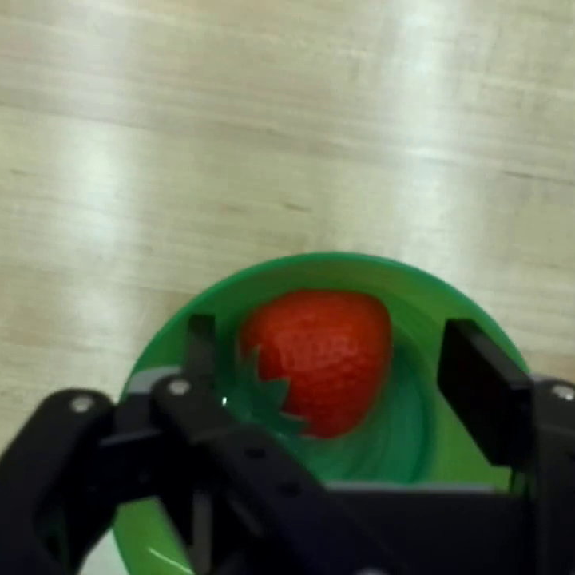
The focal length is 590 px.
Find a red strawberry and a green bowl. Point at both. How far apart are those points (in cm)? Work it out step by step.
Red strawberry: pixel (318, 332), depth: about 16.9 cm
Green bowl: pixel (410, 446), depth: about 19.3 cm
Difference in the image plane: about 5.2 cm
Depth difference = 19.3 - 16.9 = 2.4 cm
Straight-line distance = sqrt(difference in the image plane^2 + depth difference^2) = sqrt(5.2^2 + 2.4^2) = 5.7 cm
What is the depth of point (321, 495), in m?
0.083
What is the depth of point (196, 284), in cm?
20.2
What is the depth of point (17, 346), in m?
0.203
